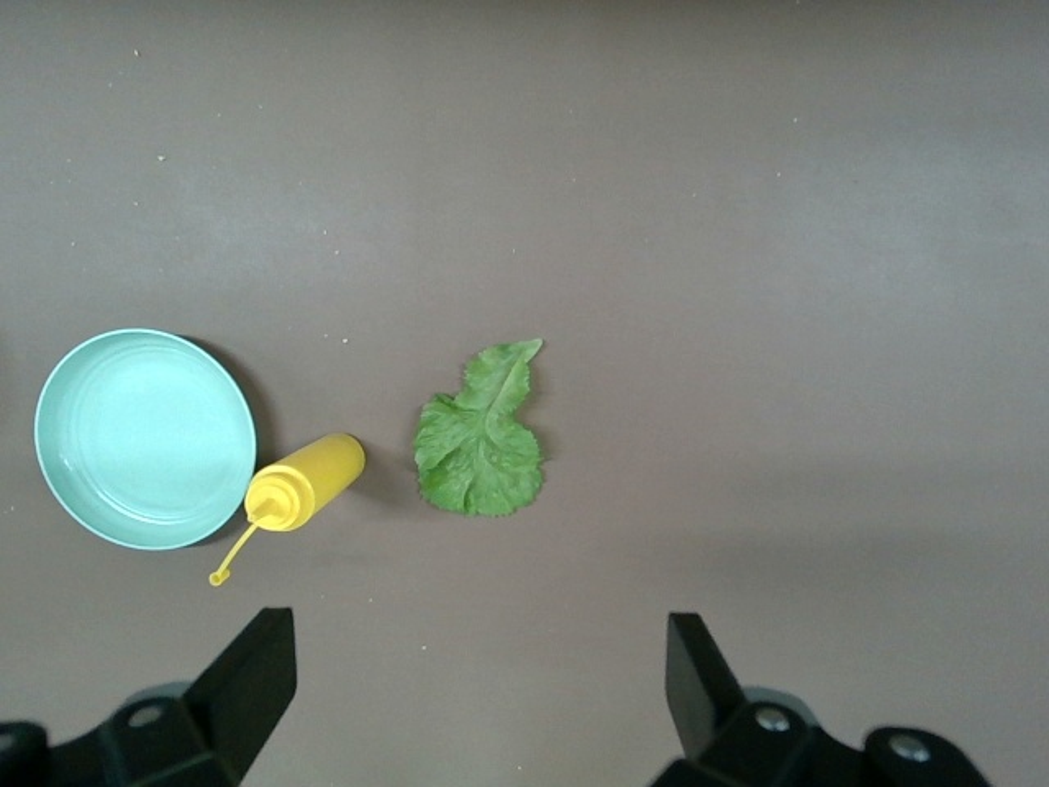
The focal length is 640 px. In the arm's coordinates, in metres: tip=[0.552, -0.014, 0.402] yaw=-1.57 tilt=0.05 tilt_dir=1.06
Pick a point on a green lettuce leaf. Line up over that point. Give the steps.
Green lettuce leaf: at (479, 459)
Where the gripper would land: (530, 421)
Gap right in the picture ≈ -0.045 m
Gap up in the picture ≈ -0.032 m
Picture right, in the arm's axes = (cos(yaw), sin(yaw)) = (cos(-1.57), sin(-1.57)) = (0.001, -1.000)
Picture up, in the arm's axes = (-sin(yaw), cos(yaw)) = (1.000, 0.001)
Move = gap right × picture right + gap up × picture up = -0.045 × (0.001, -1.000) + (-0.032) × (1.000, 0.001) = (-0.032, 0.045) m
Goal = tip + move = (0.552, -0.014) + (-0.032, 0.045) = (0.520, 0.031) m
Length of the move = √((-0.032)² + 0.045²) = 0.055 m
Lined up before the move (within 0.02 m)? 0.055 ≥ 0.02, so no
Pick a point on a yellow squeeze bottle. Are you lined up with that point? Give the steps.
Yellow squeeze bottle: at (289, 491)
Where the gripper would land: (530, 421)
Gap right in the picture ≈ -0.158 m
Gap up in the picture ≈ -0.026 m
Picture right, in the arm's axes = (cos(yaw), sin(yaw)) = (cos(-1.57), sin(-1.57)) = (0.001, -1.000)
Picture up, in the arm's axes = (-sin(yaw), cos(yaw)) = (1.000, 0.001)
Move = gap right × picture right + gap up × picture up = -0.158 × (0.001, -1.000) + (-0.026) × (1.000, 0.001) = (-0.026, 0.158) m
Goal = tip + move = (0.552, -0.014) + (-0.026, 0.158) = (0.526, 0.144) m
Length of the move = √((-0.026)² + 0.158²) = 0.160 m
Lined up (within 0.02 m)? 0.160 ≥ 0.02, so no
